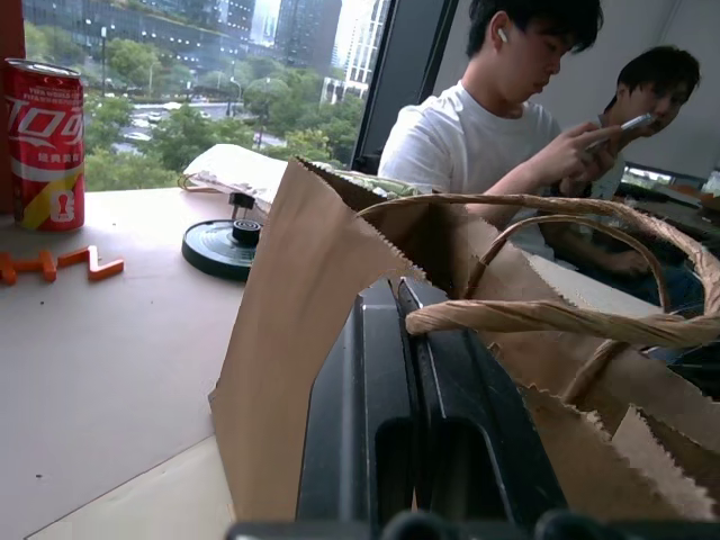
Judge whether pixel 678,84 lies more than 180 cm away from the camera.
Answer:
nope
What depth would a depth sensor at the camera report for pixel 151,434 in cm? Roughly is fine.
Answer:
24 cm
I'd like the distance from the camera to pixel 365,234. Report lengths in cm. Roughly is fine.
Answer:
15 cm
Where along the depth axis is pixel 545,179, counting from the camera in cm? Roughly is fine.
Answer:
79 cm
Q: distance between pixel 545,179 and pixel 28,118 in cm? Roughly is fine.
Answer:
74 cm
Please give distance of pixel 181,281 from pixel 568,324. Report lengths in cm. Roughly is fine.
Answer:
39 cm
